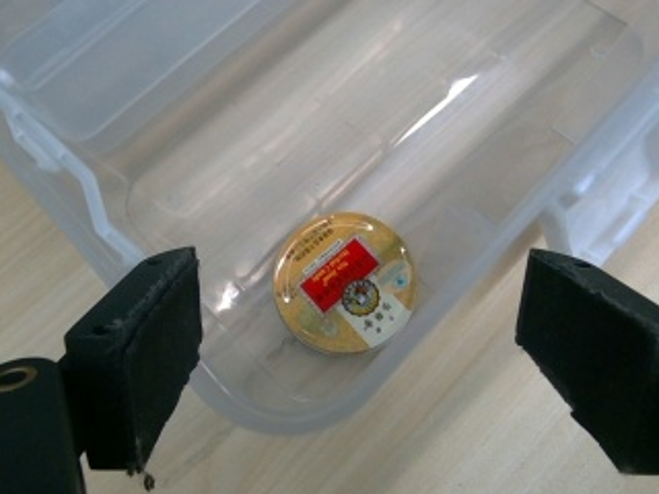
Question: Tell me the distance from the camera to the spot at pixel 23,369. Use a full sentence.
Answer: The distance between the camera and the spot at pixel 23,369 comes out to 0.064 m.

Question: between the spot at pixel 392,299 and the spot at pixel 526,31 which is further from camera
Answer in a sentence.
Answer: Given the spot at pixel 392,299 and the spot at pixel 526,31, the farther one from the lens is the spot at pixel 526,31.

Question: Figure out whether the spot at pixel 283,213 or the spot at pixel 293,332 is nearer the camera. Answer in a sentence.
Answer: Comparing the spot at pixel 293,332 and the spot at pixel 283,213, the smaller distance from the camera belongs to the spot at pixel 293,332.

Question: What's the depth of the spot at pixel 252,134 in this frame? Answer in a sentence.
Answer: The distance from the camera to the spot at pixel 252,134 is 0.273 m.

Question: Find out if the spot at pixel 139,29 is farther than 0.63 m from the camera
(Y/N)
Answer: N.

